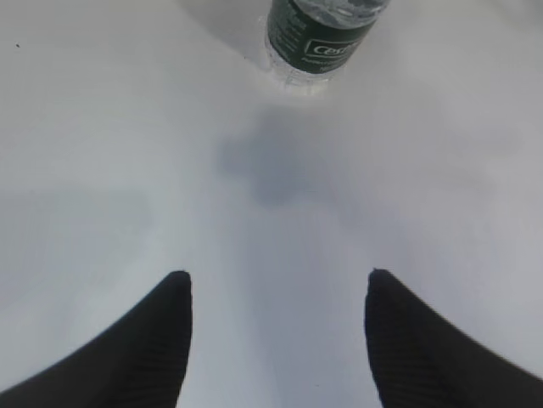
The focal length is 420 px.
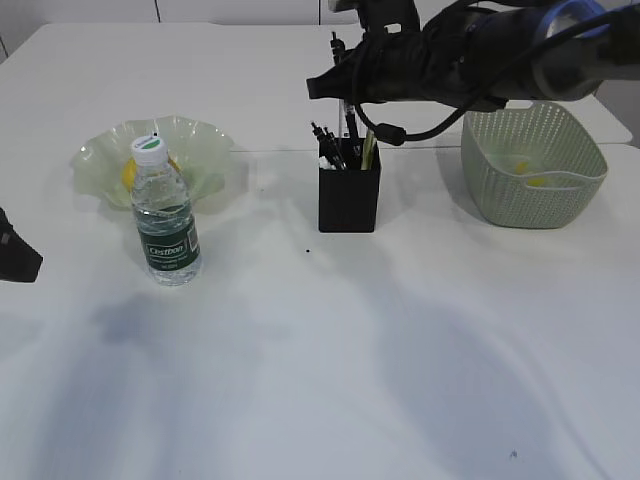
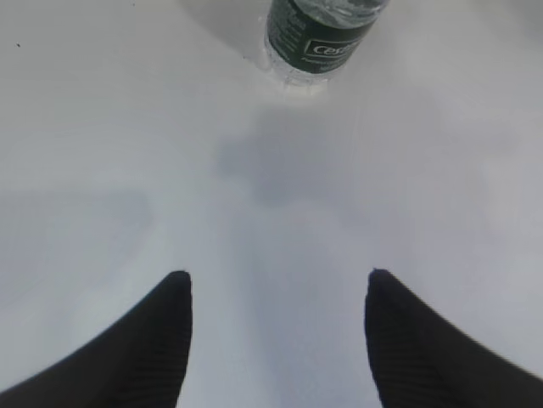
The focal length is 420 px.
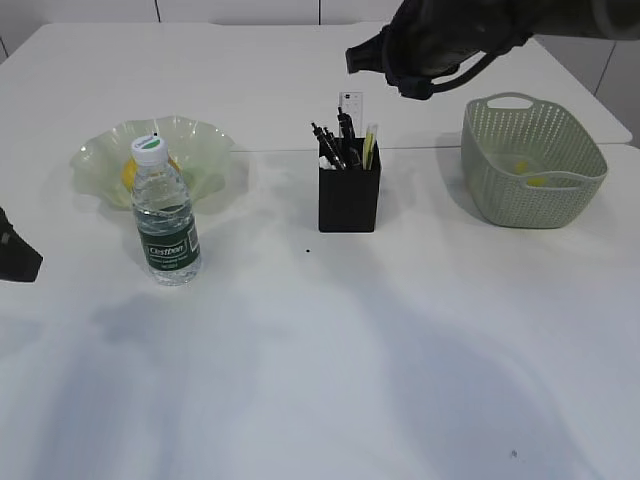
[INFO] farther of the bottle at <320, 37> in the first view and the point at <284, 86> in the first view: The point at <284, 86> in the first view.
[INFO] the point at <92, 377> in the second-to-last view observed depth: 3 in.
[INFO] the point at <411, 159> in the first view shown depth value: 10 in.
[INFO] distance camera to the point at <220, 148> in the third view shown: 10 in.
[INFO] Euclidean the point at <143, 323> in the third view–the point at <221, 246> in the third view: 6 in.
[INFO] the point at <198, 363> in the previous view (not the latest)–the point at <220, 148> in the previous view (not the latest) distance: 5 in.
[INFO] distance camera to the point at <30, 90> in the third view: 9 in.
